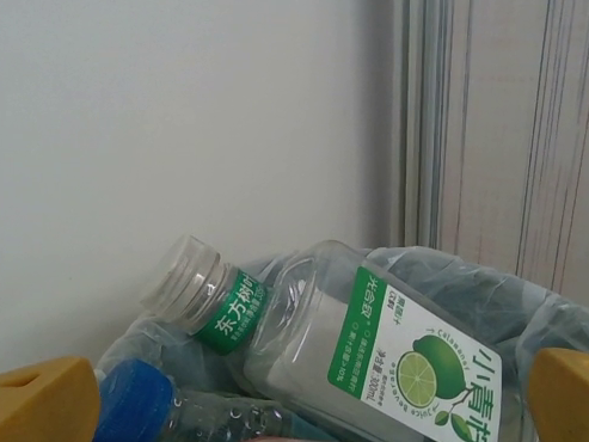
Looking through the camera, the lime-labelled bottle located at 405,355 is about 197 mm away.
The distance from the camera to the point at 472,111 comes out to 500 mm.
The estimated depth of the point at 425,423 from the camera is 189 mm.
